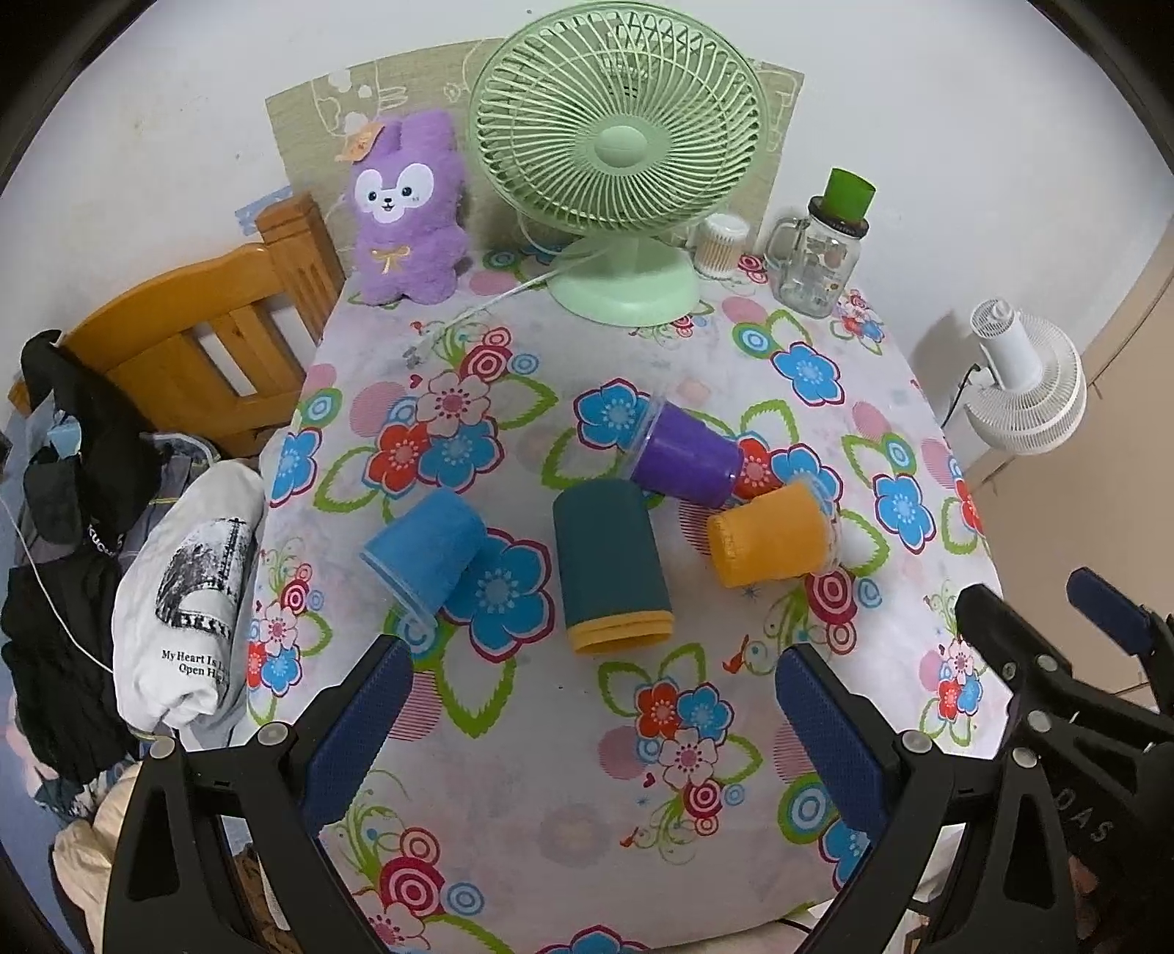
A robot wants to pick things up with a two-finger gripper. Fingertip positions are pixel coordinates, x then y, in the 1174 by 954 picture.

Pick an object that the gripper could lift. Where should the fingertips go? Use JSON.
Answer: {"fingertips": [[374, 581], [482, 509]]}

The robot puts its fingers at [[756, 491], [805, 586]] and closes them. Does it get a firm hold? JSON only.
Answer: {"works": true}

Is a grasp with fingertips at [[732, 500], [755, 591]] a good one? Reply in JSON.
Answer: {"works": true}

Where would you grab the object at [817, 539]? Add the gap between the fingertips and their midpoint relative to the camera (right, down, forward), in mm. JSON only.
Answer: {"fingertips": [[775, 481], [779, 585]], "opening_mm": 81, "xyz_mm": [133, 14, 301]}

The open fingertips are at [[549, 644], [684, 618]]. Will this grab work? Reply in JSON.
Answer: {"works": false, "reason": "off_balance"}

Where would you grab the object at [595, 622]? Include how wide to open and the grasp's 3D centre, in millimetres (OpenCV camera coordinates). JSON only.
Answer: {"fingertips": [[543, 575], [668, 558]], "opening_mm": 86, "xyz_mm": [11, 38, 300]}

